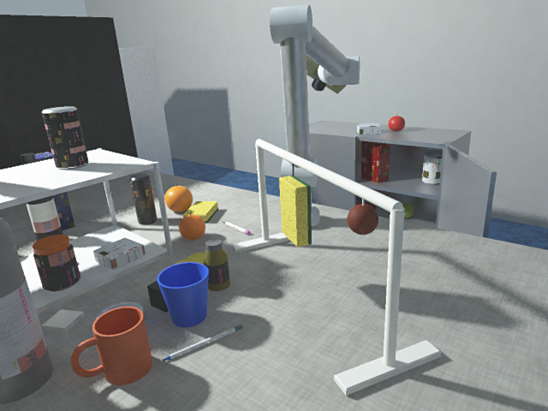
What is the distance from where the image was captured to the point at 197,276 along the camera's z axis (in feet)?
2.381

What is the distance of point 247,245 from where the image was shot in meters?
0.943

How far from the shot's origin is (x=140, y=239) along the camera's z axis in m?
1.011

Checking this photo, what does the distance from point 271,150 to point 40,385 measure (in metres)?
0.540

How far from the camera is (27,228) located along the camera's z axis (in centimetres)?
115.2

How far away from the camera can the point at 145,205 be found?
3.619 ft

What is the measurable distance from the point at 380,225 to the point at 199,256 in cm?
46.1

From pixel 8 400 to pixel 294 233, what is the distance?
482 millimetres

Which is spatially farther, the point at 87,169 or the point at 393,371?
the point at 87,169

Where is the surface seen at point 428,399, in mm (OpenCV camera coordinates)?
(198, 248, 523)

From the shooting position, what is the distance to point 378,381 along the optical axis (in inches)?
21.68

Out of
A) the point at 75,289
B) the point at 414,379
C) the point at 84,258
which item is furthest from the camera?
the point at 84,258

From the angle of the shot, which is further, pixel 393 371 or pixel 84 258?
pixel 84 258

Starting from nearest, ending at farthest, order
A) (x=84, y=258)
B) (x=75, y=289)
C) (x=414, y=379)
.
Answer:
(x=414, y=379), (x=75, y=289), (x=84, y=258)

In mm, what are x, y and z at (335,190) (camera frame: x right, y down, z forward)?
(260, -64, 1735)

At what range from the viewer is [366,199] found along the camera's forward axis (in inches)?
20.96

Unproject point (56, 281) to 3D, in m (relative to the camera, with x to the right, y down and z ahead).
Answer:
(-0.419, 0.146, 0.789)

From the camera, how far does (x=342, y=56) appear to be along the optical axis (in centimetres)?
103.1

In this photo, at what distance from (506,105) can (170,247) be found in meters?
2.315

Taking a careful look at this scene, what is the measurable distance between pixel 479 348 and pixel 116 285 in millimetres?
664

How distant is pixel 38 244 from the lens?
78.5cm

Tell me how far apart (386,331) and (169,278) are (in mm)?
375

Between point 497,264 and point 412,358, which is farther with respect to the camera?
point 497,264
